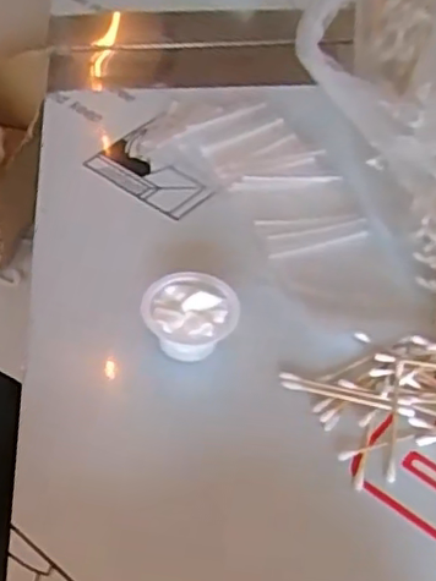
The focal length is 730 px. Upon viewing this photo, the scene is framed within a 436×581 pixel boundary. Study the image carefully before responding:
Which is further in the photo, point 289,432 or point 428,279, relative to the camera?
point 428,279

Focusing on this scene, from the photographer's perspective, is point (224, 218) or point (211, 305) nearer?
point (211, 305)

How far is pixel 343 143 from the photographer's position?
21.41 inches

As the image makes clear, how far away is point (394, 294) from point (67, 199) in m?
0.231

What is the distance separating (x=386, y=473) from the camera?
38.0cm

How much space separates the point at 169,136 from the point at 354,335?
0.219m

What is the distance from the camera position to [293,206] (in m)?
0.509

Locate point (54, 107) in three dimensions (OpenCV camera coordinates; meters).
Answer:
(-0.129, -0.143, 0.581)

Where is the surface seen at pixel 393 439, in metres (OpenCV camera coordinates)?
(0.093, 0.080, 0.394)

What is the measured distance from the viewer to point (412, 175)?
49.4cm

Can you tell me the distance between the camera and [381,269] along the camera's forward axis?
0.478 meters

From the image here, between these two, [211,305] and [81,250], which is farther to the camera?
[81,250]

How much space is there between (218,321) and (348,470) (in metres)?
0.107

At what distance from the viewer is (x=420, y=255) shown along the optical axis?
480 millimetres

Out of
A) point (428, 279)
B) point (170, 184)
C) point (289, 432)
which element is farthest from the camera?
point (170, 184)

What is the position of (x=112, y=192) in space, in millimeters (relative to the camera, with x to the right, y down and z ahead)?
(-76, -68, 521)

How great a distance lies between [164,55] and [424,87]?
0.233 meters

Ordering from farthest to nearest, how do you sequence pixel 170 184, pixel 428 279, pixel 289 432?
pixel 170 184, pixel 428 279, pixel 289 432

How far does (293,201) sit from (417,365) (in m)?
0.151

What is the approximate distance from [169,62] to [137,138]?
115 millimetres

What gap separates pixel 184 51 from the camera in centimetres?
65.3

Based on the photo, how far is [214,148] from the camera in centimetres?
54.5

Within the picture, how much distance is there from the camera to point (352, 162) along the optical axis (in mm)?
535
